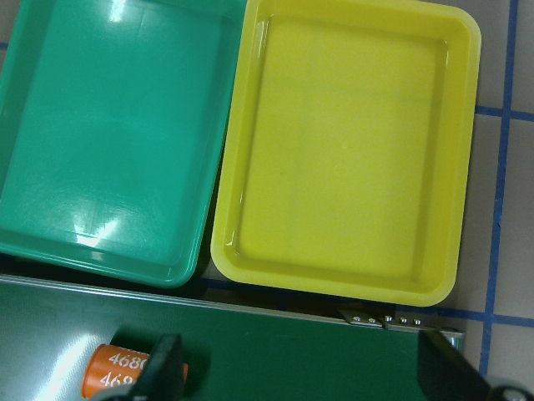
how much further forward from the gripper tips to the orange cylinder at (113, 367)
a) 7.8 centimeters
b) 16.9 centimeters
b
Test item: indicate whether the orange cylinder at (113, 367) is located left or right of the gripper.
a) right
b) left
b
